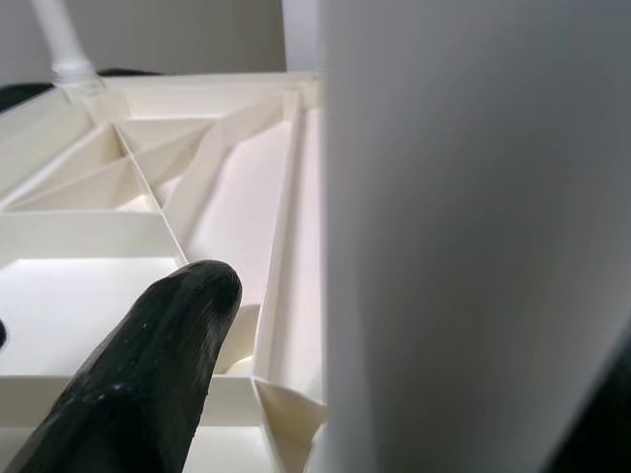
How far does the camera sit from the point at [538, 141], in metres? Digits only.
0.094
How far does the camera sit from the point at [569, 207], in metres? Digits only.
0.092
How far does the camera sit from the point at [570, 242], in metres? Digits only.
0.093
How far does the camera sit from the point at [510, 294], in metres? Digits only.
0.098
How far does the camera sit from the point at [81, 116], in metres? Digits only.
0.399
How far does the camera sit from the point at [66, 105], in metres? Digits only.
0.405
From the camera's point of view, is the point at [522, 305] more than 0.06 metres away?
Yes
